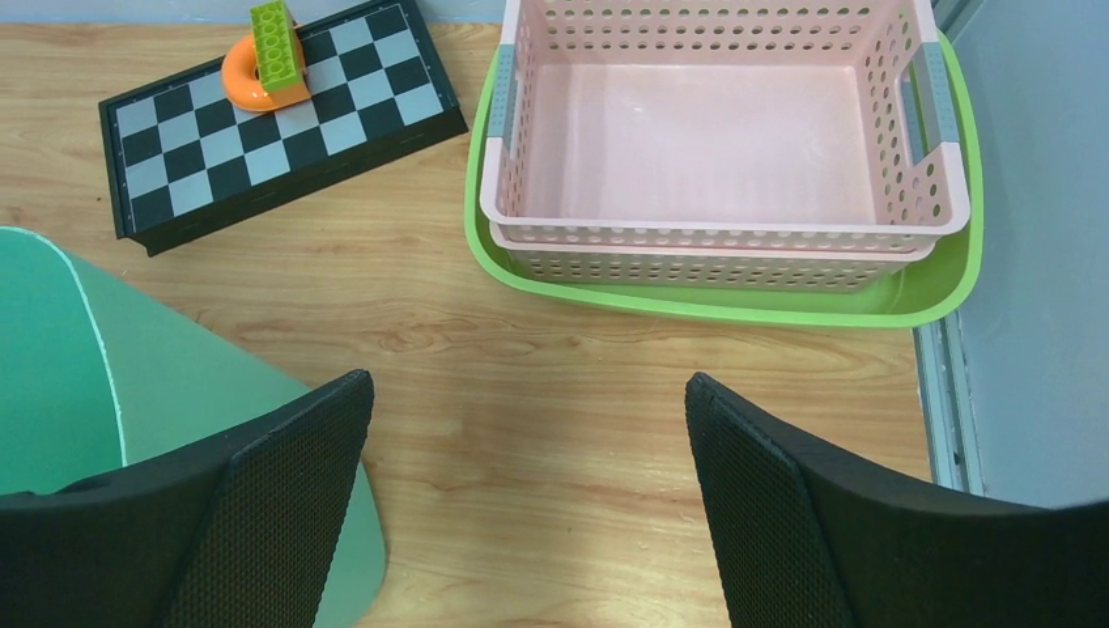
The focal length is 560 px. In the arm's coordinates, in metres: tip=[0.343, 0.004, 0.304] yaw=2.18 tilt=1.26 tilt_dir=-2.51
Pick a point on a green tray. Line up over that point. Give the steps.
Green tray: at (914, 297)
Spot straight below the gripper: (573, 487)
Gap right in the picture ≈ 0.245 m
Gap up in the picture ≈ 0.120 m
Picture right, in the arm's axes = (cos(yaw), sin(yaw)) = (cos(2.18), sin(2.18)) = (-0.572, 0.820)
Picture up, in the arm's axes = (-sin(yaw), cos(yaw)) = (-0.820, -0.572)
Move = gap right × picture right + gap up × picture up = 0.245 × (-0.572, 0.820) + 0.120 × (-0.820, -0.572) = (-0.239, 0.132) m
Goal = tip + move = (0.343, 0.004) + (-0.239, 0.132) = (0.104, 0.136) m
Length of the move = √((-0.239)² + 0.132²) = 0.273 m
Lined up already (within 0.02 m)? 0.273 ≥ 0.02, so no
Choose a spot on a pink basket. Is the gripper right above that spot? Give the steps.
Pink basket: at (710, 123)
Spot straight below the gripper: (573, 487)
Gap right in the picture ≈ 0.121 m
Gap up in the picture ≈ 0.282 m
Picture right, in the arm's axes = (cos(yaw), sin(yaw)) = (cos(2.18), sin(2.18)) = (-0.572, 0.820)
Picture up, in the arm's axes = (-sin(yaw), cos(yaw)) = (-0.820, -0.572)
Move = gap right × picture right + gap up × picture up = 0.121 × (-0.572, 0.820) + 0.282 × (-0.820, -0.572) = (-0.300, -0.062) m
Goal = tip + move = (0.343, 0.004) + (-0.300, -0.062) = (0.043, -0.058) m
Length of the move = √((-0.300)² + (-0.062)²) = 0.306 m
Lined up (within 0.02 m)? 0.306 ≥ 0.02, so no
